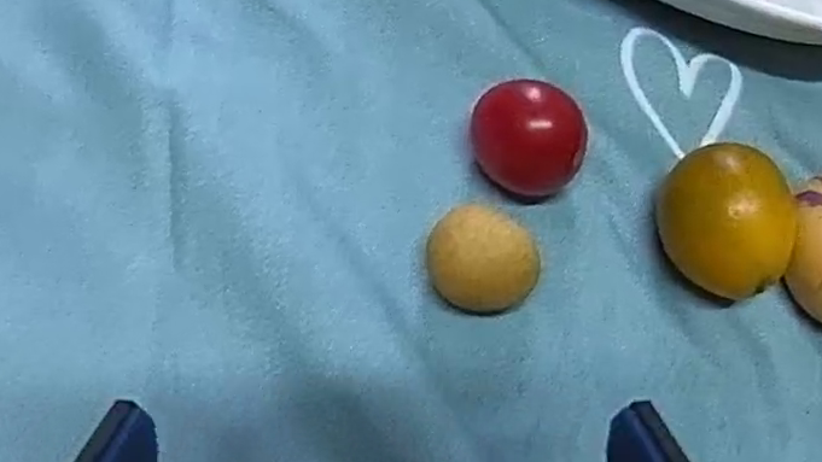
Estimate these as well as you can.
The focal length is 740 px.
Question: To push the yellow-green fruit at pixel 727,218 off the farther of the photo's left and right edges, which side of it do I poke, left or right?
Answer: Right.

Question: If the red tomato at pixel 528,138 drifted to the left in the image and the yellow-green fruit at pixel 727,218 didn't move, would the two get closer horizontally?
Answer: No.

